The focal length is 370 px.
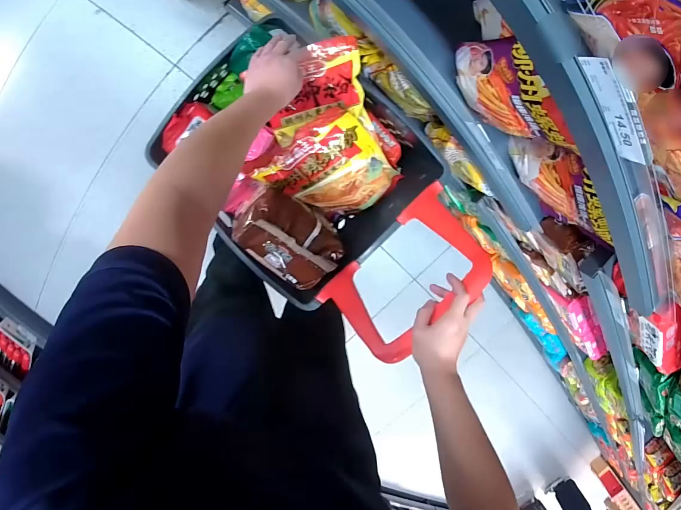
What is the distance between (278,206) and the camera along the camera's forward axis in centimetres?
61.4

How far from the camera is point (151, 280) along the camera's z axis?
19.5cm

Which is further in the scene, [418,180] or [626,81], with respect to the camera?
[418,180]

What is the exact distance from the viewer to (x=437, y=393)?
433 millimetres

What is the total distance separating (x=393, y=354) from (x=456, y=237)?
0.20 meters

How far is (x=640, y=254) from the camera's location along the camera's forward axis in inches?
11.93

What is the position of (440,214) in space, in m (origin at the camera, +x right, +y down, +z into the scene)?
(0.163, -0.069, 0.585)

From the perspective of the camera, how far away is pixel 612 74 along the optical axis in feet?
0.60

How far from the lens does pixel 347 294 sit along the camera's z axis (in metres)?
0.64

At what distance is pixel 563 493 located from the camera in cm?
294.1

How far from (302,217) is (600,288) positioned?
52.7 cm

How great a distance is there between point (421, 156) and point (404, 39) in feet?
0.87

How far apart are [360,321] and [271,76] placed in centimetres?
39.5

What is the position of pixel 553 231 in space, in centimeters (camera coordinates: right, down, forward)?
(37.7, -5.3, 57.4)

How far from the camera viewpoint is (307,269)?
66.7 centimetres

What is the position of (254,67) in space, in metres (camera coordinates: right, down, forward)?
(-0.128, -0.277, 0.475)

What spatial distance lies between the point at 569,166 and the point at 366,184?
1.174 feet

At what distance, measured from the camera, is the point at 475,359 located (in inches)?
72.76

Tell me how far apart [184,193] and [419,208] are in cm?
45.1
